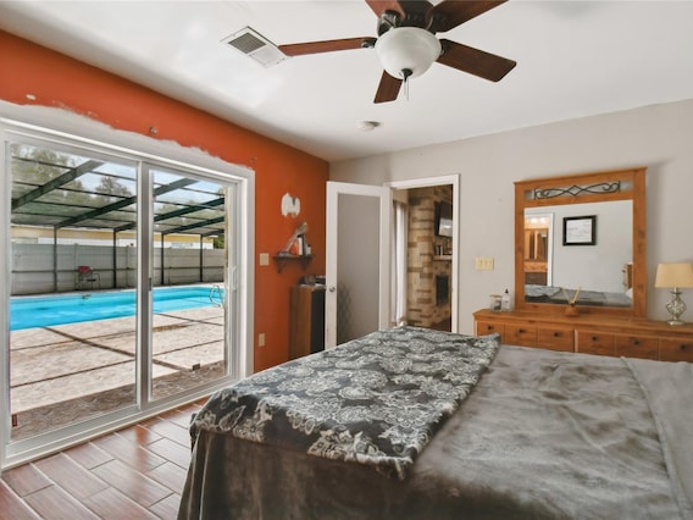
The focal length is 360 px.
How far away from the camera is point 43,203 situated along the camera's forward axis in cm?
237

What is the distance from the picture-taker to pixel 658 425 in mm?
1054

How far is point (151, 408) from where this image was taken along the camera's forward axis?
109 inches

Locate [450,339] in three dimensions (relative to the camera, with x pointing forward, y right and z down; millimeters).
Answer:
(2145, 636, 486)

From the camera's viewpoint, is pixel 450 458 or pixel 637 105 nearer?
pixel 450 458

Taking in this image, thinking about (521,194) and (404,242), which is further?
(404,242)

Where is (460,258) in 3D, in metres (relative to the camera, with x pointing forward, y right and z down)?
(3.64, 1.18, -0.02)

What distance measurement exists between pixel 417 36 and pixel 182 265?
9.38ft

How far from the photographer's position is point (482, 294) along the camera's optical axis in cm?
352

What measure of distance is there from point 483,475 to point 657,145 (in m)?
3.18

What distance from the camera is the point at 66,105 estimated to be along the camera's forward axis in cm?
222

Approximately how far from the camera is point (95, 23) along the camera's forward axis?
1.94 metres

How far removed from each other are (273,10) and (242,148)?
171cm

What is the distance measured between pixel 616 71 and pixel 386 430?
8.87 ft

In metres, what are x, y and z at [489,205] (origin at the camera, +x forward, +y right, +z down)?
(3.48, 1.42, -0.54)

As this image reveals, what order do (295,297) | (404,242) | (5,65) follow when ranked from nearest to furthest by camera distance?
1. (5,65)
2. (295,297)
3. (404,242)

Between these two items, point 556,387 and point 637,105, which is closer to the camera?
point 556,387

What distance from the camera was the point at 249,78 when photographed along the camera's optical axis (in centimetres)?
248

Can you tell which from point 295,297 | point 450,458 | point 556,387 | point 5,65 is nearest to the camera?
point 450,458

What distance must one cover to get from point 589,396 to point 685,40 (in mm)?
2097

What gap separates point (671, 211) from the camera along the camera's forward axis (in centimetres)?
270

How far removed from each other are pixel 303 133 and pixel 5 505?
129 inches

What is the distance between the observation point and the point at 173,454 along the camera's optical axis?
2.21m
